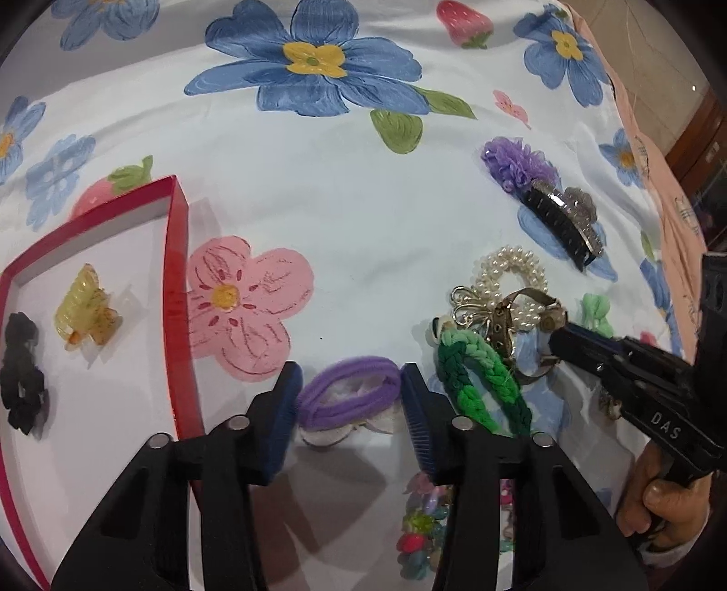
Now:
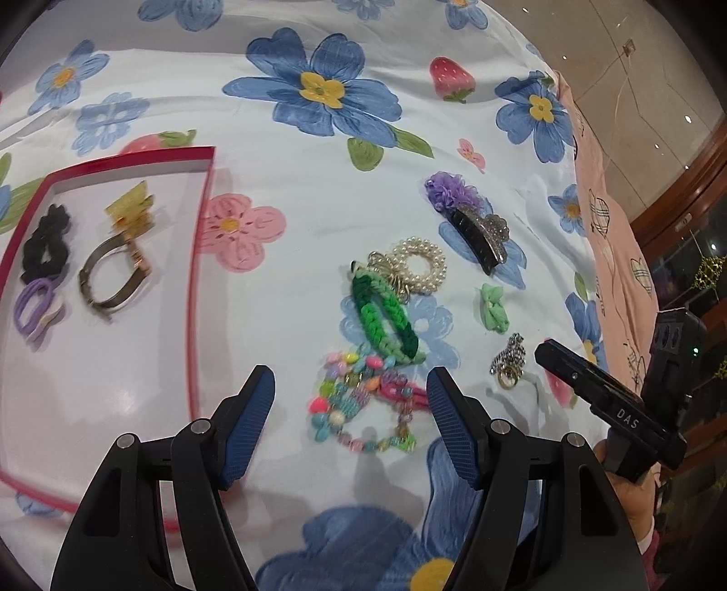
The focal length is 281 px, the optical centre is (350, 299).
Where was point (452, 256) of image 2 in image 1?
[546, 260]
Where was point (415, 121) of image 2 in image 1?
[438, 77]
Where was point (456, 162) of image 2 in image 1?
[499, 119]
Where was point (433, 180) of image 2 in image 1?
[491, 150]
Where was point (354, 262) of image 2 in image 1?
[436, 318]
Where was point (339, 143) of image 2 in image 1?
[360, 121]
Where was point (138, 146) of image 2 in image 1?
[88, 201]
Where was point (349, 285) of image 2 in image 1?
[432, 356]
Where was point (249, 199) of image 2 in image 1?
[246, 243]
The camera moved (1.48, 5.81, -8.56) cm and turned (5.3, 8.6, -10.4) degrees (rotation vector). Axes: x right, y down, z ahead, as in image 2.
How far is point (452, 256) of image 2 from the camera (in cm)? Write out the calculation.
Same point in image 1: (546, 260)
Lens distortion: too large to triangulate
Depth ≈ 28.3 cm
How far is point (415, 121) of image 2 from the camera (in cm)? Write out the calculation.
Same point in image 1: (438, 77)
Lens distortion: too large to triangulate
Depth ≈ 41.8 cm
